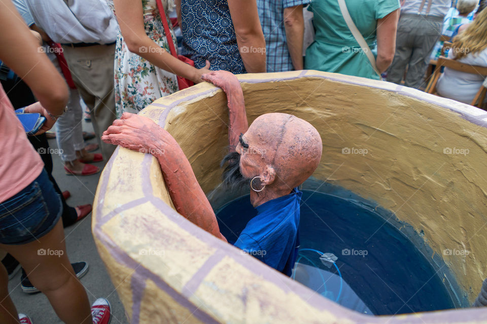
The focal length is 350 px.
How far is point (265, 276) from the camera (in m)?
0.85
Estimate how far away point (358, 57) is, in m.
2.13
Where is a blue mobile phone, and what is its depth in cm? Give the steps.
Position in the image: (30, 121)
Endpoints: (15, 111), (40, 127)
Apparent size = √((40 − 15)² + (127 − 111)²) = 30 px
Actual size ≈ 11.3 cm
Distance = focal length × actual size / apparent size = 350 × 11.3 / 30 = 131.8 cm
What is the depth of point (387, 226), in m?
2.06
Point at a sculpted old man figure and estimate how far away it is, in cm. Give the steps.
Position in the image: (246, 165)
Endpoints: (124, 113), (299, 203)
Apparent size = √((299 − 124)² + (203 − 113)²) = 197 px
Actual size ≈ 71.6 cm
Distance = focal length × actual size / apparent size = 350 × 71.6 / 197 = 127.2 cm
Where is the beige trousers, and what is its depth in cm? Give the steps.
Position in the image: (95, 85)
Endpoints: (87, 47), (109, 157)
Apparent size = √((109 − 87)² + (157 − 47)²) = 112 px
Actual size ≈ 71.2 cm
Distance = focal length × actual size / apparent size = 350 × 71.2 / 112 = 222.5 cm
